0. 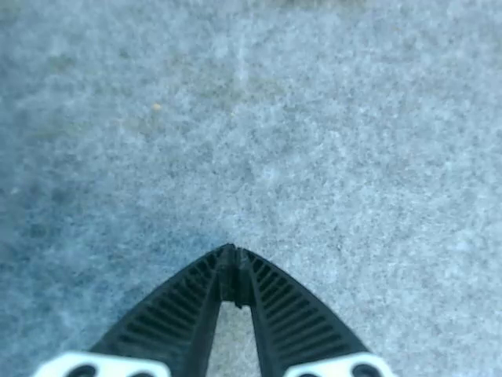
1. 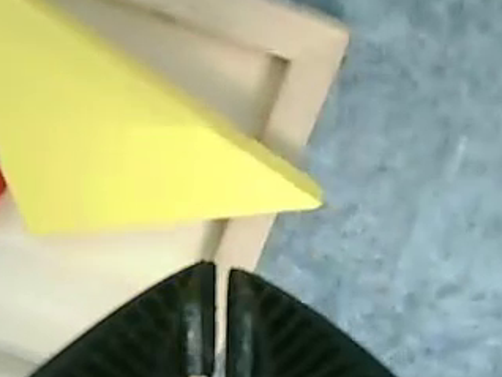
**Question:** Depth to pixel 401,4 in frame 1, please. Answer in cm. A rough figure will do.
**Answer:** 15

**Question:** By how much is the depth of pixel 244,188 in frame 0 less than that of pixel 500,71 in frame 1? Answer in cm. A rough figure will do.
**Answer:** 3

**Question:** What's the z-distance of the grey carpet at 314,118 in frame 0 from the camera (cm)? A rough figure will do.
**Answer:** 13

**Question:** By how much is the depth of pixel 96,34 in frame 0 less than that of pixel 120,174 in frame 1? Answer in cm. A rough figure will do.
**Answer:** 3

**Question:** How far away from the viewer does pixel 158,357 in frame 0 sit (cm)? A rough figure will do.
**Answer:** 8

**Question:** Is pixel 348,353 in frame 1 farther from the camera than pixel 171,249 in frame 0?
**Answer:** no

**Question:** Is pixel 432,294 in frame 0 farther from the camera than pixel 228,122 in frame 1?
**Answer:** no

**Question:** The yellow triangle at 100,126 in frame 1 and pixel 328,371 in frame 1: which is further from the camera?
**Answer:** yellow triangle at 100,126 in frame 1

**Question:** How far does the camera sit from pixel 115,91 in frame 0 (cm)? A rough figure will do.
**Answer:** 12

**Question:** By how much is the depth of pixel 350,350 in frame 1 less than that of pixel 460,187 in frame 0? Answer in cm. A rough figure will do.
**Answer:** 3

